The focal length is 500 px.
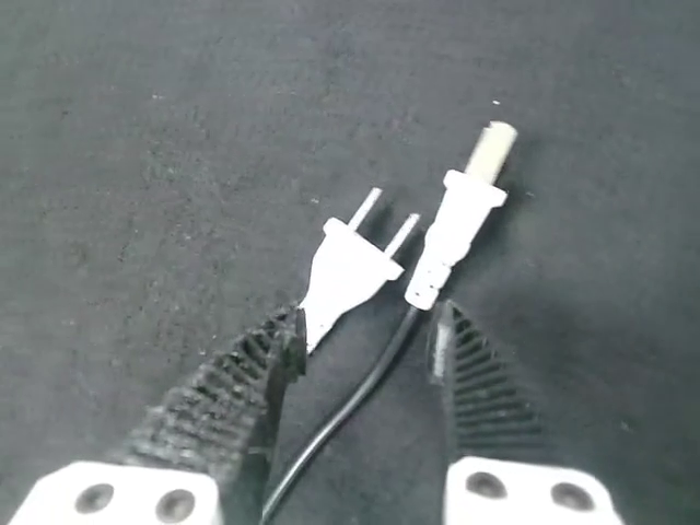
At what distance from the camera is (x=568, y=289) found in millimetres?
137

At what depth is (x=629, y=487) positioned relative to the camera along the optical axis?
0.132 metres

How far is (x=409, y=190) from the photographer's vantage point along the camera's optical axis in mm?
146

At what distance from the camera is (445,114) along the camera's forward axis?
0.478 ft

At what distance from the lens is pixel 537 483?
0.076m

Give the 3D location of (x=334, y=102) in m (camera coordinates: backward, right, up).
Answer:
(-0.151, -0.003, 0.047)

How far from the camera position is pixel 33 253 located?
0.165 meters

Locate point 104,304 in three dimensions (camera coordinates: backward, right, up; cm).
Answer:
(-16.0, -7.7, -1.6)

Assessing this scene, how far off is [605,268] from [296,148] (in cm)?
9.5

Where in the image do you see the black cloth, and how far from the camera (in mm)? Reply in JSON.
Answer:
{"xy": [165, 131], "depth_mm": 160}

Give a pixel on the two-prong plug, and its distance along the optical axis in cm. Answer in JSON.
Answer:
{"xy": [348, 268], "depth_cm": 13.8}

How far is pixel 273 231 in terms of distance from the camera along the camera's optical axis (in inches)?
5.97

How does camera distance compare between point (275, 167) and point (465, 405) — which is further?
point (275, 167)

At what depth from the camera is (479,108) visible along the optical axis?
0.144m

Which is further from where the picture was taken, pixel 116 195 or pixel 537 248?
pixel 116 195

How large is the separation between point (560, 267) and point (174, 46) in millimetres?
137

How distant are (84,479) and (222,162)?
0.336ft
